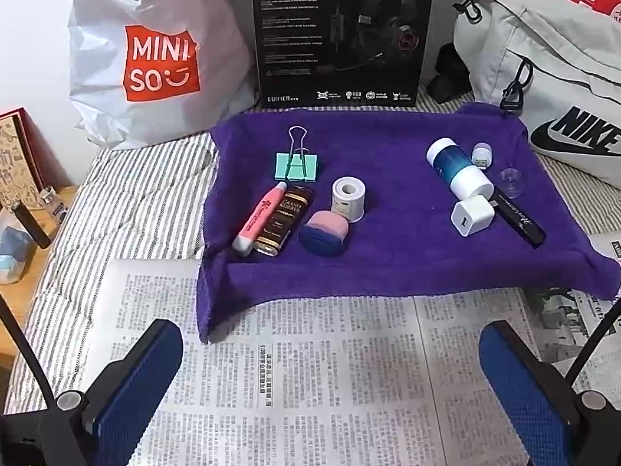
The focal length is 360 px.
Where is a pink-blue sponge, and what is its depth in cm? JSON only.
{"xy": [326, 230], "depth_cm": 29.7}
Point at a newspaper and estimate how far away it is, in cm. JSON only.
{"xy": [313, 430], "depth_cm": 21.2}
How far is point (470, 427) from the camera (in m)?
0.209
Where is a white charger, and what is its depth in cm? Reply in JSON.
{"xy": [472, 216], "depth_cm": 30.1}
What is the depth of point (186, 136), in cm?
41.6
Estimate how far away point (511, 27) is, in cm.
32.9
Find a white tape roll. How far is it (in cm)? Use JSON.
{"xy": [350, 198], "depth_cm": 30.7}
